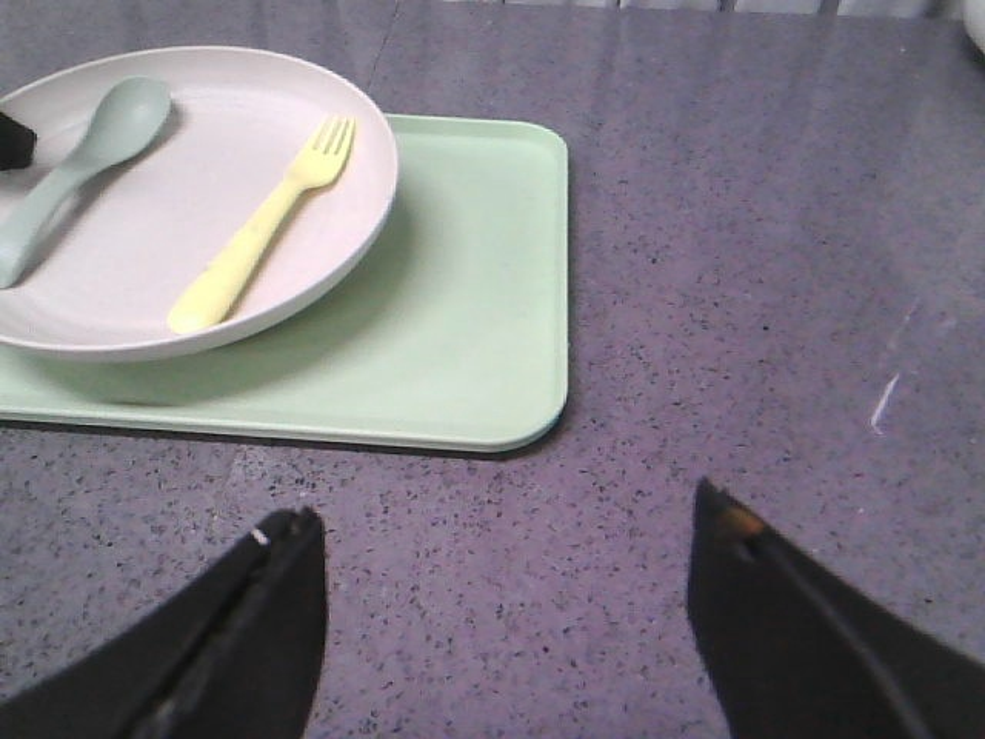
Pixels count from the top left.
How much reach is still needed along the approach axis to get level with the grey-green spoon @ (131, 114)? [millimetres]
366mm

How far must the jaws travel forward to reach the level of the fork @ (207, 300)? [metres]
0.25m

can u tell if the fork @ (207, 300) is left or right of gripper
left

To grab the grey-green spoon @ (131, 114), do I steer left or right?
left

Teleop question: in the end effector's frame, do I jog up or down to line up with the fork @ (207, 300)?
down

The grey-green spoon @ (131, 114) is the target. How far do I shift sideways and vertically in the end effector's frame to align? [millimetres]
left by 213mm, up by 44mm

